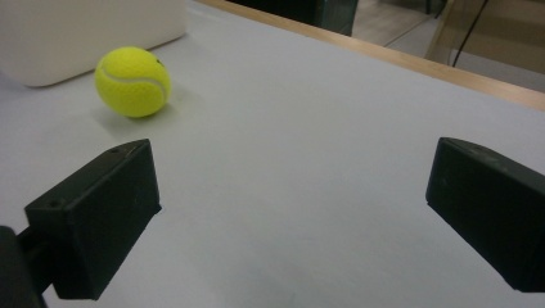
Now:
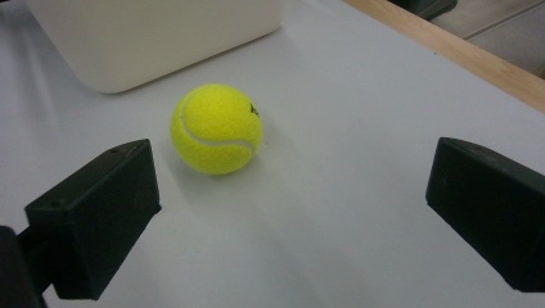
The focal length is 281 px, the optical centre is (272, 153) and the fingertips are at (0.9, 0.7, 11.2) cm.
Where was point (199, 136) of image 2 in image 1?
[117, 76]
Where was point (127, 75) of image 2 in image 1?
[55, 67]
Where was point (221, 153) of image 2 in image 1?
[137, 88]
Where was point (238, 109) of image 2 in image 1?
[146, 58]
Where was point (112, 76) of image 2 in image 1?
[43, 67]
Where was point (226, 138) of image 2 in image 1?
[139, 76]
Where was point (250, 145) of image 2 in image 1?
[160, 85]
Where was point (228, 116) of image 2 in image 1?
[138, 60]
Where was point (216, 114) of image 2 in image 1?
[128, 59]
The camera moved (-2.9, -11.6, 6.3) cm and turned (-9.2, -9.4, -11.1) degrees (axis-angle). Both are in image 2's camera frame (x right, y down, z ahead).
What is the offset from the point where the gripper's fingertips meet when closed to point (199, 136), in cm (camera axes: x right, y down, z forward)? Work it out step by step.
In image 1: (117, 76)
Lens distortion: small
With the camera's turn undone = (117, 76) rotated by (9.2, 9.4, 11.1) degrees = (186, 8)
Parallax in y = 8 − 136 = -128 px
Pixels from centre = 8 − 153 = -145 px
Depth = (focal length × move down − pixels from centre × move ahead) / parallax = (281 × (-11.6) − (-145) × 6.3) / (-128) = (-3259.6 − (-913.5)) / (-128) = -2346.1 / (-128) = 18.3 cm
Right of the camera = (x − centre x) × depth / focal length = (199 − 272) × 18.3 / 281 = -4.8 cm
Down from the camera = (y − centre y) × depth / focal length = (136 − 153) × 18.3 / 281 = -1.1 cm
Offset = (right, down, depth) − fingertips = (-4.8, -1.1, 18.3) − (0.9, 0.7, 11.2) = (-5.7, -1.8, 7.1) cm
Between the fingers? no
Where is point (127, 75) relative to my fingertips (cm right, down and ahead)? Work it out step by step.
In image 1: (55, 67)
Lens distortion: small
With the camera's turn undone = (55, 67) rotated by (9.2, 9.4, 11.1) degrees = (132, -9)
Parallax in y = -9 − 75 = -84 px
Pixels from centre = -9 − 153 = -162 px
Depth = (focal length × move down − pixels from centre × move ahead) / parallax = (281 × (-11.6) − (-162) × 6.3) / (-84) = (-3259.6 − (-1020.6)) / (-84) = -2239 / (-84) = 26.7 cm
Right of the camera ≈ -13.8 cm
Down from the camera ≈ -7.6 cm
Offset = (right, down, depth) − fingertips = (-13.8, -7.6, 26.7) − (0.9, 0.7, 11.2) = (-14.7, -8.3, 15.5) cm
Between the fingers? no
